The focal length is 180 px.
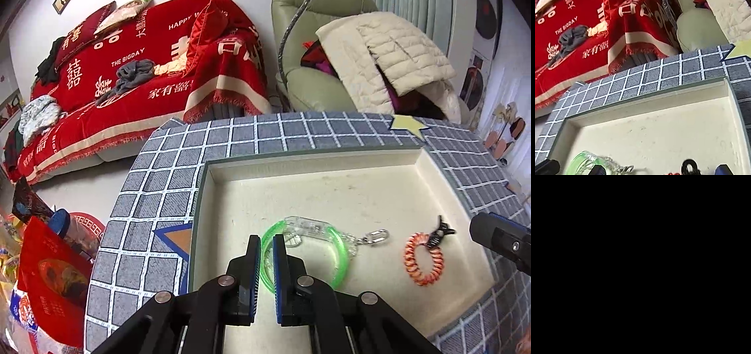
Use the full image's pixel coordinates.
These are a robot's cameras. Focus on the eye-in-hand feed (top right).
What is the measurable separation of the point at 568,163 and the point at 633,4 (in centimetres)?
73.4

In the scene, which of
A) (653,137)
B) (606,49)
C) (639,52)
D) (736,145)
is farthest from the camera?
(606,49)

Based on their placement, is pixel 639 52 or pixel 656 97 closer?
pixel 656 97

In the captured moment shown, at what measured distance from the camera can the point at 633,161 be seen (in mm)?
217

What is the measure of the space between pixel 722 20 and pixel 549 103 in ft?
4.38

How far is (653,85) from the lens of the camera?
325 millimetres

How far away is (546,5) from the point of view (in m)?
1.44

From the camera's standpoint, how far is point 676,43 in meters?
0.90

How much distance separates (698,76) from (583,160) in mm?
226

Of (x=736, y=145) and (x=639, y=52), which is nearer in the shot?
(x=736, y=145)

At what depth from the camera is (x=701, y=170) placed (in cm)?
16.9

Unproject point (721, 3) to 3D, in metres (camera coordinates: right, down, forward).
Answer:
(0.249, -0.294, 0.518)

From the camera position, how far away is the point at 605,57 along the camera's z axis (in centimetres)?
98.8

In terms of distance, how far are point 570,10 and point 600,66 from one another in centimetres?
87.0

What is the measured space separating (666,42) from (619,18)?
0.824 ft

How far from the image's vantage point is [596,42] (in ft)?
3.57

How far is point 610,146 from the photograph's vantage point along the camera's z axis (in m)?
0.26

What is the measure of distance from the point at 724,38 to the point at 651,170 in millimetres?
447

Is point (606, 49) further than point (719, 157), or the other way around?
point (606, 49)

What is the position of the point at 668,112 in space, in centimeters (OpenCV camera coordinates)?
(3.6, 3.6, 25.5)

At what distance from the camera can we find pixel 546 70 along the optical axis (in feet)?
4.29

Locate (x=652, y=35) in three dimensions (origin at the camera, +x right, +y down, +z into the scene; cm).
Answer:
(4.1, -25.0, 82.7)

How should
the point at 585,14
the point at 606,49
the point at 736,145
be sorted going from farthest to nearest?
the point at 585,14 → the point at 606,49 → the point at 736,145
